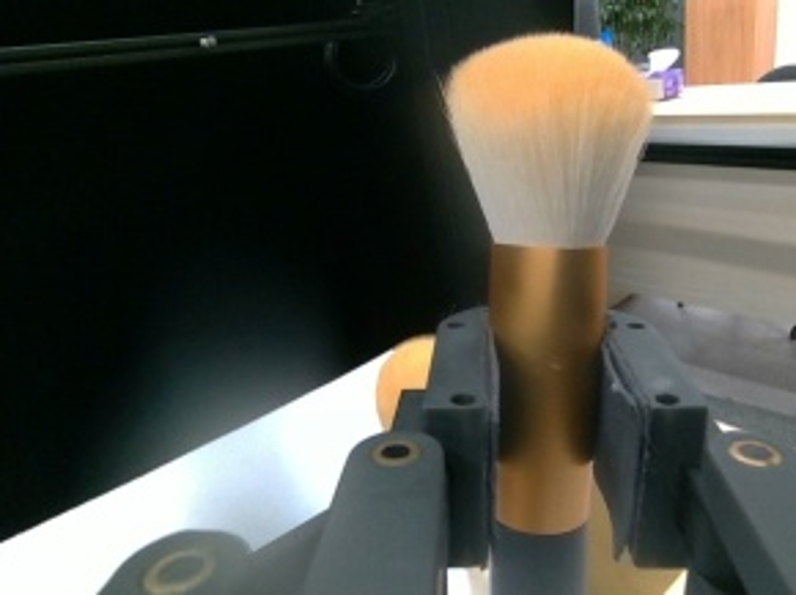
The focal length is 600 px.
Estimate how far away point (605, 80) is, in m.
0.073
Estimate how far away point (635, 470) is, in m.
0.073
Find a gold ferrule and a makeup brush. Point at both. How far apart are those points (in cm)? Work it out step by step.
Gold ferrule: pixel (544, 308), depth ≈ 7.9 cm
Makeup brush: pixel (550, 111), depth ≈ 7.3 cm
Offset in the image plane ≈ 2.4 cm
Depth offset = 7.9 - 7.3 = 0.6 cm
Distance = √(offset in the image plane² + depth offset²) = √(2.4² + 0.6²) = 2.5 cm
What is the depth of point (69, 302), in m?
1.067
